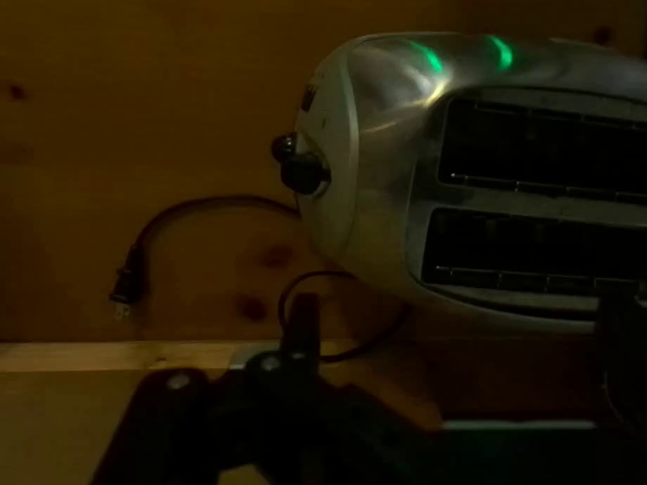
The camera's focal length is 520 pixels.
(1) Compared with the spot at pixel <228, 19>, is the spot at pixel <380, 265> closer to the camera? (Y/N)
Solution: Y
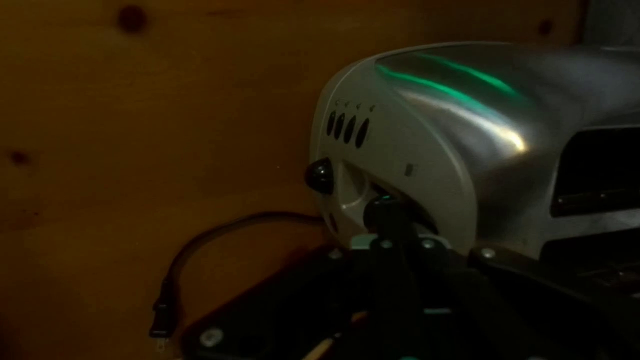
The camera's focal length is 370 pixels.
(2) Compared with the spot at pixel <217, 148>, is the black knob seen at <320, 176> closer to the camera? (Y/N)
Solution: Y
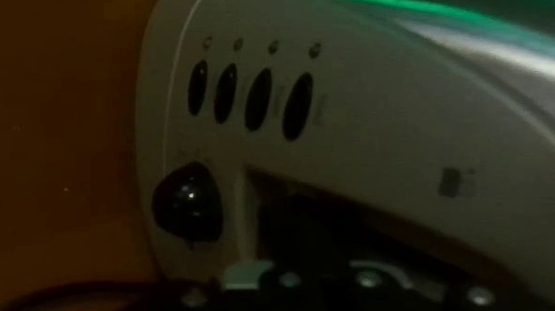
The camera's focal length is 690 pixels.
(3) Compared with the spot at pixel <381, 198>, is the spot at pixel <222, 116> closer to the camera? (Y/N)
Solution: N
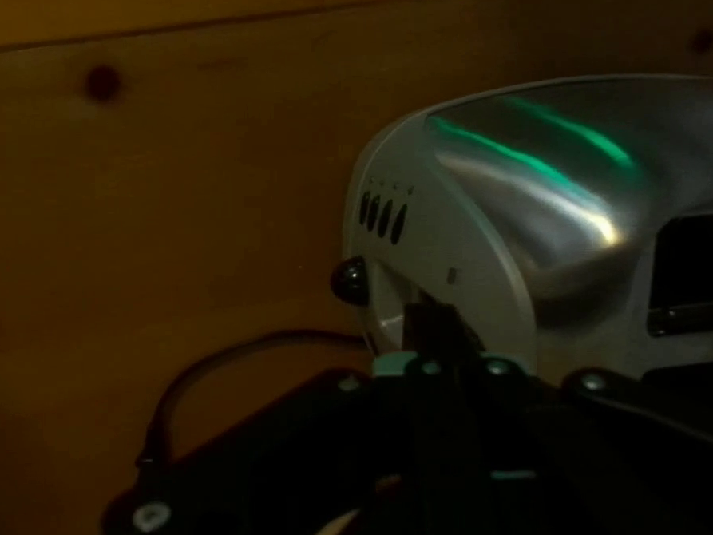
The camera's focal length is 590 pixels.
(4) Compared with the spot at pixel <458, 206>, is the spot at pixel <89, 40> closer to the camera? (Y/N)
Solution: N
